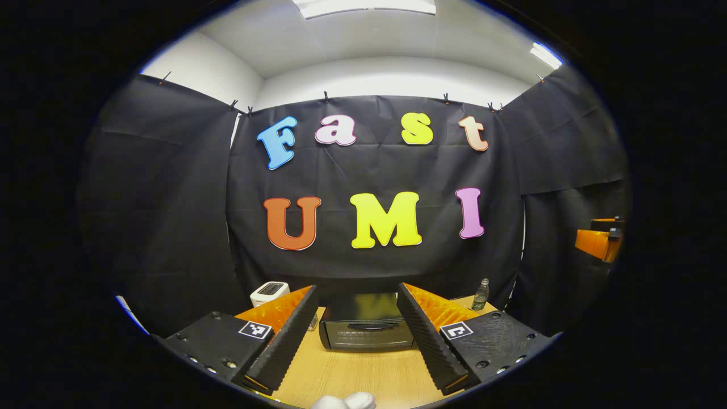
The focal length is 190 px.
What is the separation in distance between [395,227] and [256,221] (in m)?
0.684

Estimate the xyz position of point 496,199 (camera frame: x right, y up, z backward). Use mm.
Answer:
(704, 61, -752)

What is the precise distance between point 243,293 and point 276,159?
2.853 ft

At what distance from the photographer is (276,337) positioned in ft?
0.199

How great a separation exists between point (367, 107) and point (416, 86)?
455mm

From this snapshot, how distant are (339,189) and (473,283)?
2.915 ft

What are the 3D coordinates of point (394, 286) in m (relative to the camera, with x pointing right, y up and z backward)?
(0.150, -0.395, -0.748)

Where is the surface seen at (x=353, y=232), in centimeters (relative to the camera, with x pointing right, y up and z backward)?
(-3.6, -11.8, -80.5)

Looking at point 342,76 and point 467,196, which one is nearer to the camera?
point 467,196

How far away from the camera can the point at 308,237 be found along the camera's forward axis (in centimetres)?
80.3

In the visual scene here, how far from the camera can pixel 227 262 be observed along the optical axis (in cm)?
71.2

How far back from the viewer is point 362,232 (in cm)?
80.3

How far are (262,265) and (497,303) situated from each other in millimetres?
1316

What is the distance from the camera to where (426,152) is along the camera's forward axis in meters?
0.849

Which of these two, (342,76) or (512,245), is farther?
(342,76)

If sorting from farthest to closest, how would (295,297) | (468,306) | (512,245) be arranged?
(512,245) → (468,306) → (295,297)

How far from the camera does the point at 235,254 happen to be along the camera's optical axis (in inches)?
30.66

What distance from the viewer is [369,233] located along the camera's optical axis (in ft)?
2.632

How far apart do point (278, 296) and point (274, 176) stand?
0.646 metres

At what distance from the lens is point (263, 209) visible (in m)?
0.827

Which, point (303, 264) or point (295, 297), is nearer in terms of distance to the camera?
point (295, 297)

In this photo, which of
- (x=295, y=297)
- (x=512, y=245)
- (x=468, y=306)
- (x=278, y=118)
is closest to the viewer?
(x=295, y=297)

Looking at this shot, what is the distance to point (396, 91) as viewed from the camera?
2.994 feet
